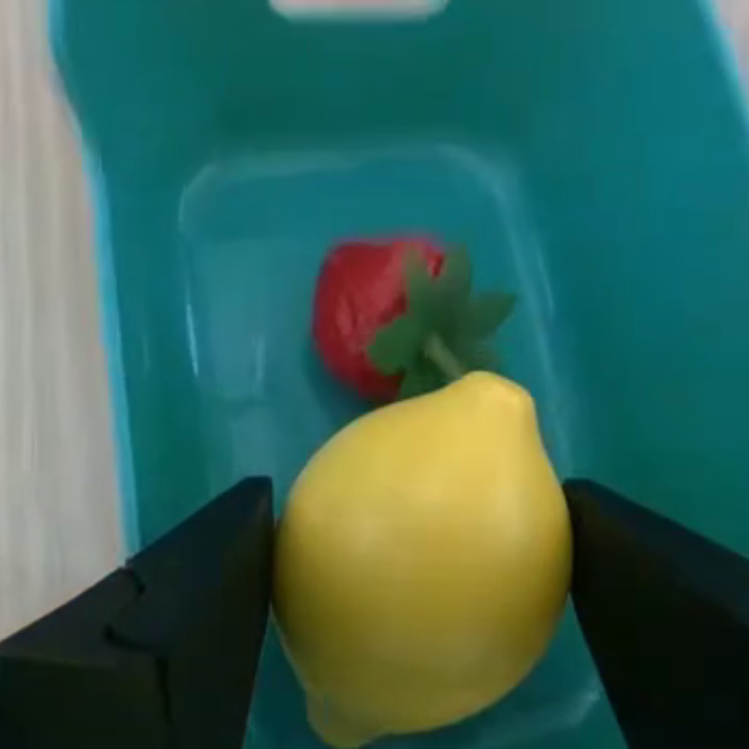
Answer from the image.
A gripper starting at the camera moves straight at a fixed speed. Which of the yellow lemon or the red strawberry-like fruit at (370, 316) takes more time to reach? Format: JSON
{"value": "the red strawberry-like fruit"}

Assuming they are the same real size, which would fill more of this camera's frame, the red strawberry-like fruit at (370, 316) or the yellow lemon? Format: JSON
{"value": "the yellow lemon"}

